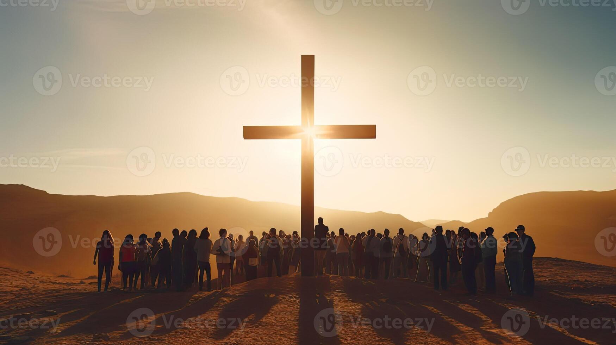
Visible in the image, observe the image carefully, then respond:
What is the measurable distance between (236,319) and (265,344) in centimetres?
160

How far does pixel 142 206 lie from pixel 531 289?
198ft

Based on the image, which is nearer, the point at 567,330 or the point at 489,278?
the point at 567,330

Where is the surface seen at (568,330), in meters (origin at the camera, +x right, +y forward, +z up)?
(5.13, 7.49, -3.12)

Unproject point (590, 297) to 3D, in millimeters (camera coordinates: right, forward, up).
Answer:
(7887, 10602, -3496)

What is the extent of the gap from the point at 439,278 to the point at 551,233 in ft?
170

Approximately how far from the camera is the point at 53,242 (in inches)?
1379

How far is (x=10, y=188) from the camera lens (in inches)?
1861

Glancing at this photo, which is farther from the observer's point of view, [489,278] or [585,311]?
[489,278]

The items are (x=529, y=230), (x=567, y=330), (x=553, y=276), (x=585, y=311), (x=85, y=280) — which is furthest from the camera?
(x=529, y=230)

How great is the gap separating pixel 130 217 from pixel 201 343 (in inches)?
2004

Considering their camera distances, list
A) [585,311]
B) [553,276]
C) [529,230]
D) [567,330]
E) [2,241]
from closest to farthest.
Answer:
[567,330]
[585,311]
[553,276]
[2,241]
[529,230]

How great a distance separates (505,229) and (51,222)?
7142 centimetres

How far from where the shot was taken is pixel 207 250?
11.5 metres

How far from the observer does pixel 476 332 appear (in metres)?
7.24

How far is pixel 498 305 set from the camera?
9414 mm

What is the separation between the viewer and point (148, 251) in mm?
12242

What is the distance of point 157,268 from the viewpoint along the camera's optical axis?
12.2m

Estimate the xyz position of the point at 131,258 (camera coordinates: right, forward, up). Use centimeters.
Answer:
(-536, 1153, -263)

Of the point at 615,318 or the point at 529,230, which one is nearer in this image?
the point at 615,318

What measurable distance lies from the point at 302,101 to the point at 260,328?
722 cm

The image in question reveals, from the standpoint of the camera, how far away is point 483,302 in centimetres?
977

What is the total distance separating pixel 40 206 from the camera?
44.3m
